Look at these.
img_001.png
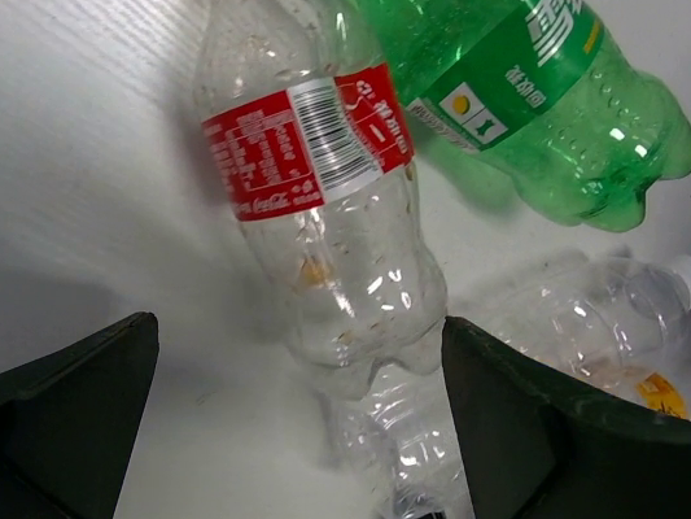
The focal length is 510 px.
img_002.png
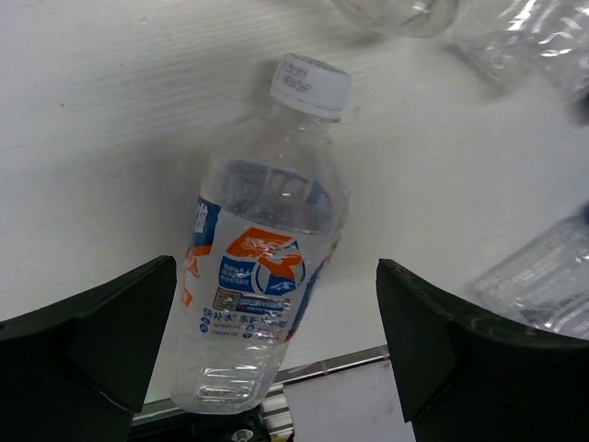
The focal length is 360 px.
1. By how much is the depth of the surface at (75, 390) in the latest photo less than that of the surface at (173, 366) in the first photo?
11.1 centimeters
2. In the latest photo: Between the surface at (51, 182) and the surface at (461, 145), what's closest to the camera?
the surface at (51, 182)
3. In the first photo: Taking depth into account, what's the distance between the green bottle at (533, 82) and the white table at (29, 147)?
~15.6 centimeters
